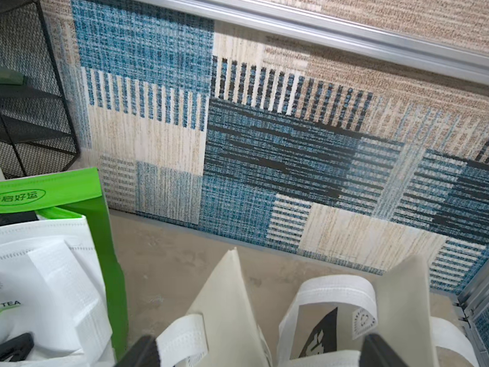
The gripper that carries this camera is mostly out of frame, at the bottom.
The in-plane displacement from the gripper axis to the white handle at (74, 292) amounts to 15.1 cm to the left and 9.4 cm down.
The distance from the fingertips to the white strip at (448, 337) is 20.0 cm.
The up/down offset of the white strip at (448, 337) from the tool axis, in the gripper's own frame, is 10.9 cm down.
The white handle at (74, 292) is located 21.3 cm from the end effector's fingertips.
